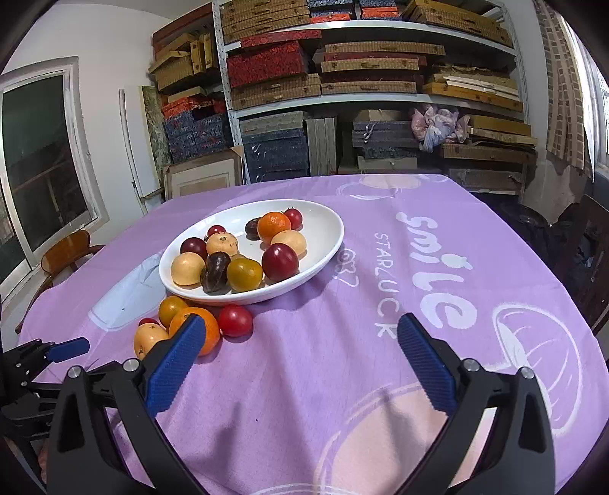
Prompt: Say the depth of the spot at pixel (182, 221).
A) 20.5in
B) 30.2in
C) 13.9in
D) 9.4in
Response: A) 20.5in

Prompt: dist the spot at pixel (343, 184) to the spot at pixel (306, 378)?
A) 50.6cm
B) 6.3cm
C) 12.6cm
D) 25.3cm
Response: A) 50.6cm

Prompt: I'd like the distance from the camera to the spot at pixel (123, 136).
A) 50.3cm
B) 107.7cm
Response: B) 107.7cm

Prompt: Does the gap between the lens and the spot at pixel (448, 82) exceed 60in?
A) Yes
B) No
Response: B) No

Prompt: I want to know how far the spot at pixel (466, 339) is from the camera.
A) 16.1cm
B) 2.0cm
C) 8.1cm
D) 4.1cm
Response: A) 16.1cm

